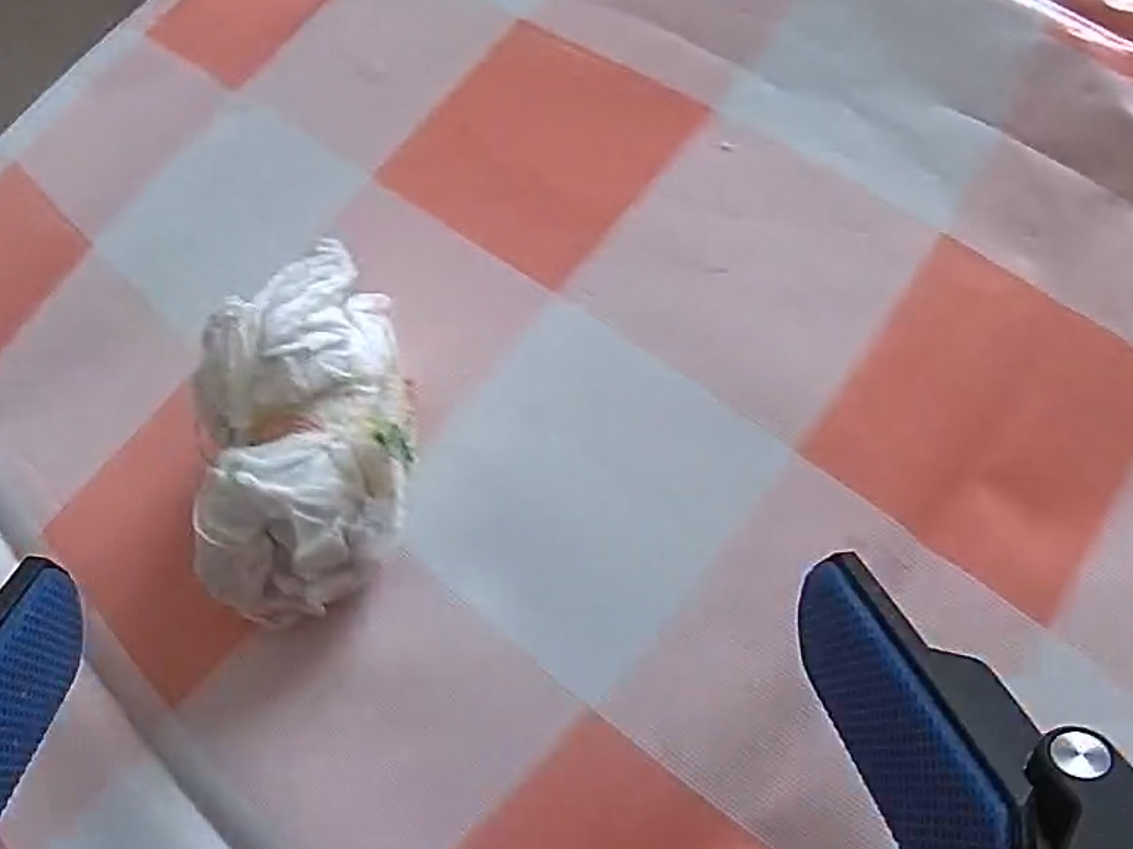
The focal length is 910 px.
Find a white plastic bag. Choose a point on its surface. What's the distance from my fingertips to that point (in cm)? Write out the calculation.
Where the fingertips would meet: pixel (453, 570), depth ≈ 12.9 cm
White plastic bag: pixel (301, 398), depth ≈ 15.0 cm
Forward = object depth - fingertip depth = 15.0 - 12.9 = 2.1 cm
Right of the fingertips ≈ -2.5 cm
Down from the fingertips ≈ -2.3 cm
Total distance = sqrt(forward^2 + right^2 + down^2) = sqrt(2.1^2 + (-2.5)^2 + (-2.3)^2) = 4.0 cm
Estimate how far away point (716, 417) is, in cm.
16.0
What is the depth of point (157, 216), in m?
0.228
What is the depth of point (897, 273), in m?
0.161
